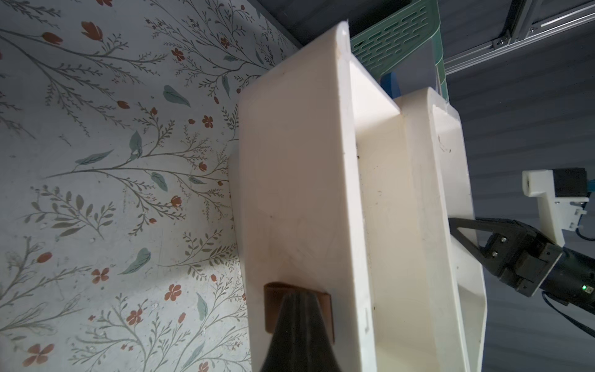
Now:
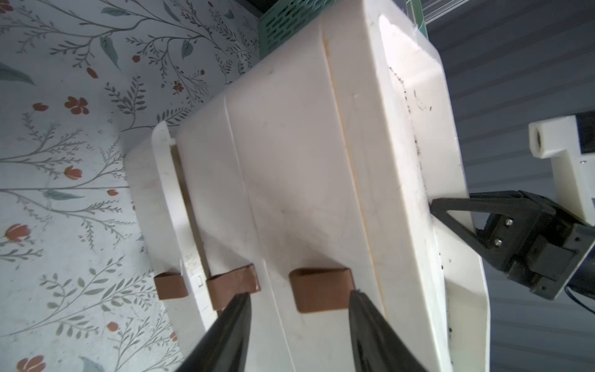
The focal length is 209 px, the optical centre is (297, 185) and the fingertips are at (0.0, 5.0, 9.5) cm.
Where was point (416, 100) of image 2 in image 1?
[439, 143]
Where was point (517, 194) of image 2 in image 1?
[511, 221]
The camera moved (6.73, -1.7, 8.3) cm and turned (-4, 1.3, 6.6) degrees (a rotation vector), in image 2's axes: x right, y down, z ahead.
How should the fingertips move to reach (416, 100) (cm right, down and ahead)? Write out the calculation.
Match in image 1: (439, 143)
Lens distortion: small, but non-square pixels can throw off triangulation
Depth by eye ≈ 23.2 cm
Right of the camera ≈ 13.3 cm
Down from the camera ≈ -8.9 cm
Offset = (right, down, depth) - fingertips = (13.3, -8.9, 23.2) - (0.0, 5.0, 9.5) = (13.3, -13.9, 13.7) cm
Is that point where the fingertips would close? no
